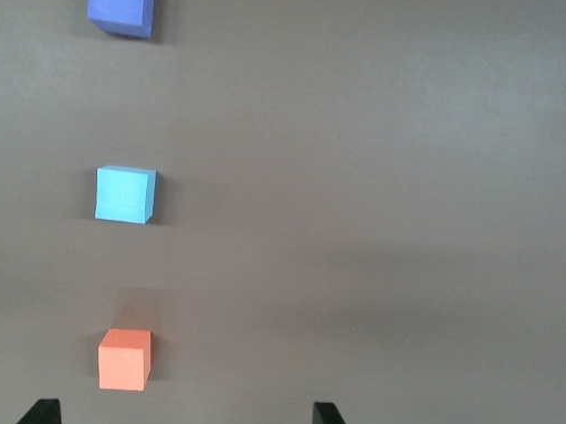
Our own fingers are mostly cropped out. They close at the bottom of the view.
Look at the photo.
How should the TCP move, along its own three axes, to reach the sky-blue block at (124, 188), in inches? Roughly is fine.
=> left: 4; up: 4; forward: 14
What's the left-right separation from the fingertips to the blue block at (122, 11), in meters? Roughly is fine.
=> left: 0.09
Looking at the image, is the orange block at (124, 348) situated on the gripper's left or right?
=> left
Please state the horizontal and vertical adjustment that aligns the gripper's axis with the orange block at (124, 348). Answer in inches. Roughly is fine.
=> left: 4; down: 4
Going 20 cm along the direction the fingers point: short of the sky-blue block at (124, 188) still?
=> yep
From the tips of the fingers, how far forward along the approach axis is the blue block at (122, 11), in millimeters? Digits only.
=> 327
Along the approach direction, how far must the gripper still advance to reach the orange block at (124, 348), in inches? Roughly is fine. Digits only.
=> 16
